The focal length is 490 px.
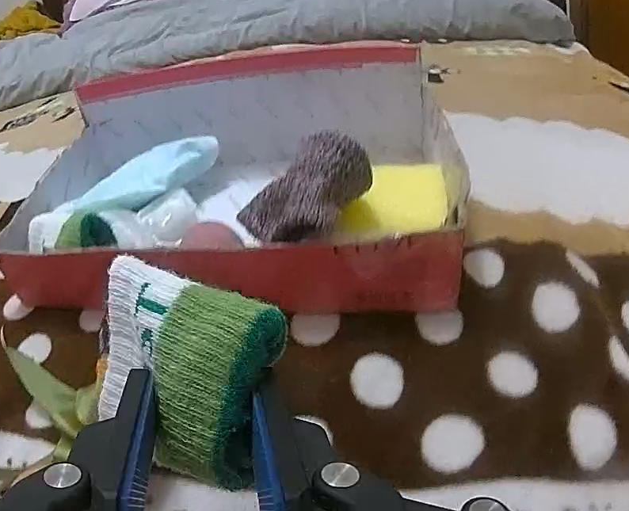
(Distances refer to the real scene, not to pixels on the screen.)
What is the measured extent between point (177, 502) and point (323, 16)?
0.955 meters

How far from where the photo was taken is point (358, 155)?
244 mm

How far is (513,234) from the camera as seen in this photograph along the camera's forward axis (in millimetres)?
294

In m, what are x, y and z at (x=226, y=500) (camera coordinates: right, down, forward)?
(-0.031, 0.098, 0.176)

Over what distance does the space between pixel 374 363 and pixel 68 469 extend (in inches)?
6.77

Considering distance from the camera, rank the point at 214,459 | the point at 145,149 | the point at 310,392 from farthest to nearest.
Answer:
the point at 145,149
the point at 310,392
the point at 214,459

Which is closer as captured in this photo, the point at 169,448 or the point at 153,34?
the point at 169,448

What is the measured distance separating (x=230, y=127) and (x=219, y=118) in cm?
1.1

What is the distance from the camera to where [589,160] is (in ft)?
1.273

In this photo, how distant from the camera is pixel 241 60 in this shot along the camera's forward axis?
1.085ft

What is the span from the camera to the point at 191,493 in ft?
0.584

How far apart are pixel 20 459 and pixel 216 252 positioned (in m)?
0.141

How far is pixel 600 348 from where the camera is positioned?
0.207m

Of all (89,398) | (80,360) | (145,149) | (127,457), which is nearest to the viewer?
(127,457)

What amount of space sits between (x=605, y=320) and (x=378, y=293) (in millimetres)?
126

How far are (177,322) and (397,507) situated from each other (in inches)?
2.69

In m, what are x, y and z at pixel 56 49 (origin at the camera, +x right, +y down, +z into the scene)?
(-0.669, -0.570, 1.101)

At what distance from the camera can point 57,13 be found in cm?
197.1

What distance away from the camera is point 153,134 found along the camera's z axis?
1.235ft

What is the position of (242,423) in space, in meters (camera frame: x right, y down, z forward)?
(-0.016, 0.040, 0.110)

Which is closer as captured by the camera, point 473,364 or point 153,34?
point 473,364

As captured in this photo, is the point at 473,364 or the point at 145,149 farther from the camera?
the point at 145,149

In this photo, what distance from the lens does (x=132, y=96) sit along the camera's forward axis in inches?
13.89
